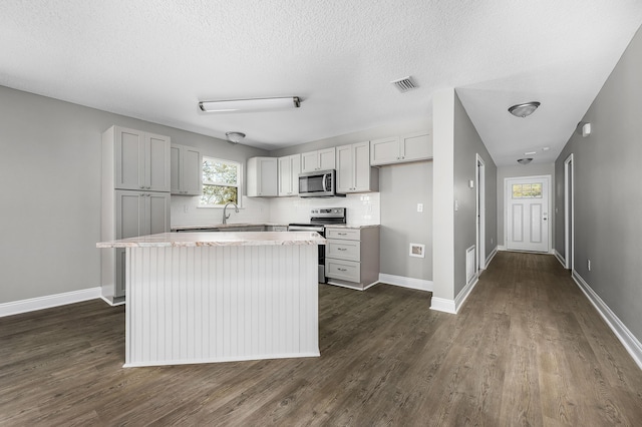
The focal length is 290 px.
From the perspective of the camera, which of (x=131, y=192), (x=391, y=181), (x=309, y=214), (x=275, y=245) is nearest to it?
(x=275, y=245)

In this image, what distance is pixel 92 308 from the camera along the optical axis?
335 centimetres

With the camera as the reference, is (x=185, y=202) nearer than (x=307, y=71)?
No

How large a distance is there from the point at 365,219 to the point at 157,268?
3.26m

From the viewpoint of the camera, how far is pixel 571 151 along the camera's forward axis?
5.00 meters

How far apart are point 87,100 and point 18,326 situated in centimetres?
255

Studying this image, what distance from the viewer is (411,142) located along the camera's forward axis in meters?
3.94

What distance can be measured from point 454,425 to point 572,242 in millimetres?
4934

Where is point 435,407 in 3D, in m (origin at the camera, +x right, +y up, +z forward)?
(0.66, -1.11, 1.65)

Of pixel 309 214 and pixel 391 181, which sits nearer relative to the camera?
pixel 391 181

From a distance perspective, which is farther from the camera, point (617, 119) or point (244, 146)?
point (244, 146)

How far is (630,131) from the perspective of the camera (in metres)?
2.33

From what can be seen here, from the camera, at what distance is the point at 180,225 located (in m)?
4.65

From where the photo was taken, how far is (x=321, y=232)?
15.0 feet

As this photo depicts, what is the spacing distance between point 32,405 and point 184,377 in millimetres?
799

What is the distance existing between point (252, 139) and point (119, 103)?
6.93 ft

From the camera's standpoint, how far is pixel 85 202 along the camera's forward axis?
142 inches

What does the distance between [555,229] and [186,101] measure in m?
8.59

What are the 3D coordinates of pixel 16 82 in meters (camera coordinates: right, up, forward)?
(-3.14, 1.35, 2.98)

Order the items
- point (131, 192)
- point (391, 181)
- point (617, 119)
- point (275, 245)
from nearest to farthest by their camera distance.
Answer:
1. point (275, 245)
2. point (617, 119)
3. point (131, 192)
4. point (391, 181)

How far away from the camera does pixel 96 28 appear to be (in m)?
2.12

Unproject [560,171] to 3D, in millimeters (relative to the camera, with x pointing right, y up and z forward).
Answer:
(5291, 921, 6379)

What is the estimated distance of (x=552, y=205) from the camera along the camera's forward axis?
24.5 feet
